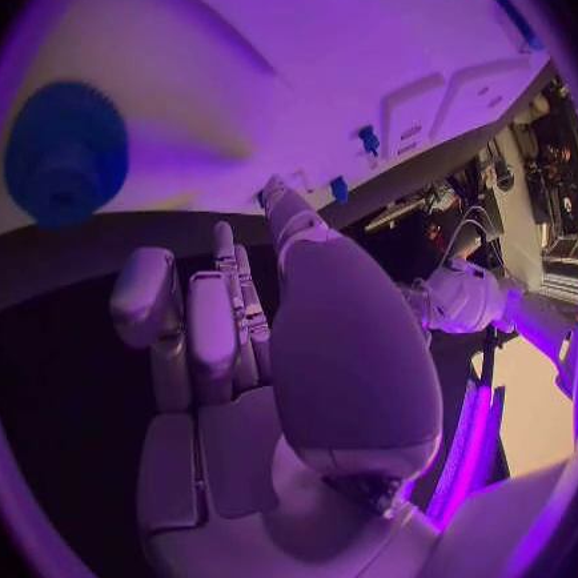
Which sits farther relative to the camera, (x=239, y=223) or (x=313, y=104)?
(x=239, y=223)

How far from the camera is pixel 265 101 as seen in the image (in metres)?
0.072

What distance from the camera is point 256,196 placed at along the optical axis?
17.0cm

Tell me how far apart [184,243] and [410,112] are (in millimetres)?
264

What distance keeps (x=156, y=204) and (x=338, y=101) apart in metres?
0.136

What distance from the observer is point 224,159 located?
100mm

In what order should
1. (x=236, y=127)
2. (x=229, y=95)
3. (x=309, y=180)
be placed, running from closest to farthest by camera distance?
(x=229, y=95) → (x=236, y=127) → (x=309, y=180)

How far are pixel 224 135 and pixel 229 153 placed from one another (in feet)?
0.054

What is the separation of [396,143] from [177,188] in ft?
0.662

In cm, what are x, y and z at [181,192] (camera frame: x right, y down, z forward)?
(-7.8, -5.5, 10.9)

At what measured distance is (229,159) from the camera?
0.103m

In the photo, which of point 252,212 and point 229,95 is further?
point 252,212

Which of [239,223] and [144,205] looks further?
[239,223]

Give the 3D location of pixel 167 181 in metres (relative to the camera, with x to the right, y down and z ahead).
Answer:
(-0.078, -0.054, 0.091)

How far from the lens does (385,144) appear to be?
14.6cm

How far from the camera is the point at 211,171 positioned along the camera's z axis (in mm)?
105

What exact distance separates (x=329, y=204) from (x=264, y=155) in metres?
0.222

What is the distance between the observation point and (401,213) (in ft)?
4.279

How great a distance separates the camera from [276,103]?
7.5cm

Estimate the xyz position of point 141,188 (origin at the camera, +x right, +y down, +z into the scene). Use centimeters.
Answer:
(-9.1, -4.9, 8.2)

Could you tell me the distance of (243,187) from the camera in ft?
0.469

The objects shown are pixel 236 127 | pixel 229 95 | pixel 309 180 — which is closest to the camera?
pixel 229 95

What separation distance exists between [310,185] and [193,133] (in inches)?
5.99
